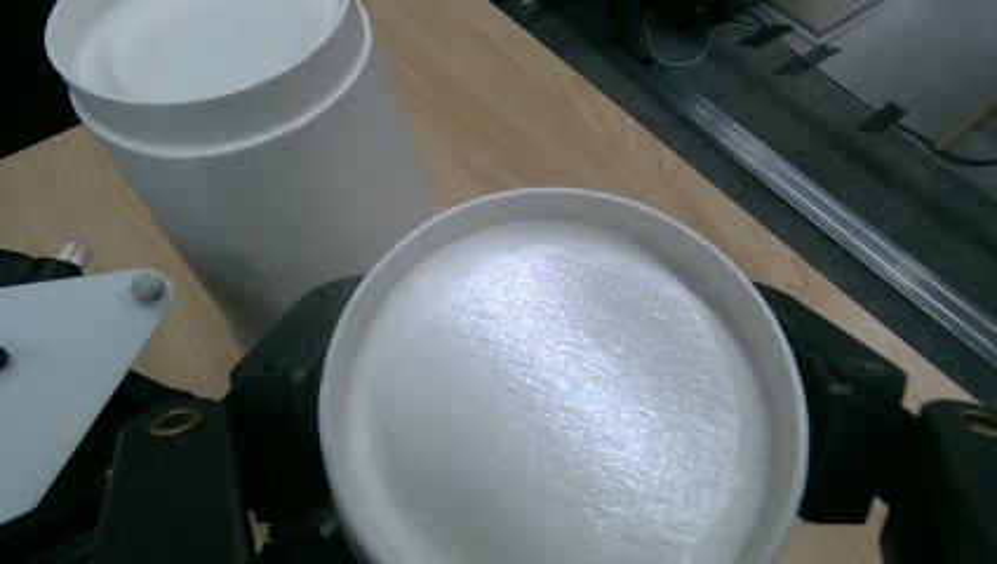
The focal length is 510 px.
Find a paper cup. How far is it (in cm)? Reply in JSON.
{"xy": [233, 95], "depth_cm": 9.8}
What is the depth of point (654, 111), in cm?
131.3
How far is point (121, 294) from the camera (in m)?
0.10
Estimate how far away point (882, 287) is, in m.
1.08
